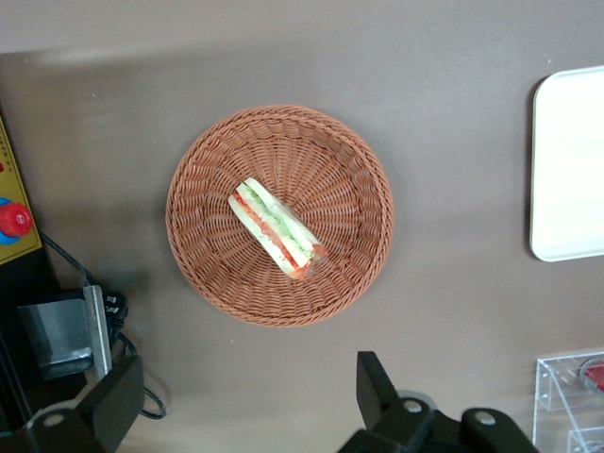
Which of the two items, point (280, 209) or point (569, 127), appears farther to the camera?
point (569, 127)

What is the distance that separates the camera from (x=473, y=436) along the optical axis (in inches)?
3.70

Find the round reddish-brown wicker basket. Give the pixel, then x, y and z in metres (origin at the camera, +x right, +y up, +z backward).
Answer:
(203, 161), at (-0.129, 0.089, -0.467)

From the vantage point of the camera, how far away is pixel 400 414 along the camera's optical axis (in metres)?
0.102

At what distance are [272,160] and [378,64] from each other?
18.9 centimetres

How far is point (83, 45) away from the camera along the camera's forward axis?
465 millimetres

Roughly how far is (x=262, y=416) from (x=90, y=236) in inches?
15.62

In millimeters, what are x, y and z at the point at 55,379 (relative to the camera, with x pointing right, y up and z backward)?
(-354, -211, -516)

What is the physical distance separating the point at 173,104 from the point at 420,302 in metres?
0.459

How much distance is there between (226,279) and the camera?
0.522 m

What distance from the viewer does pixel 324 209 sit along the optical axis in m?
0.508

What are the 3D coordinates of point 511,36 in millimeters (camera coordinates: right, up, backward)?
(272, 255, -476)

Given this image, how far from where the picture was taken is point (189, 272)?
0.488 metres

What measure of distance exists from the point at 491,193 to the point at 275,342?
1.292ft

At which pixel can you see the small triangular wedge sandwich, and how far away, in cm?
(277,229), 43.4 cm

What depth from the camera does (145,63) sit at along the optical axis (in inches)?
18.59

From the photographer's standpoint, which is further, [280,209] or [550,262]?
[550,262]

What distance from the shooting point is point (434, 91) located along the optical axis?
19.29 inches

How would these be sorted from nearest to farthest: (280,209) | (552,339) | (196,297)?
(280,209) < (196,297) < (552,339)
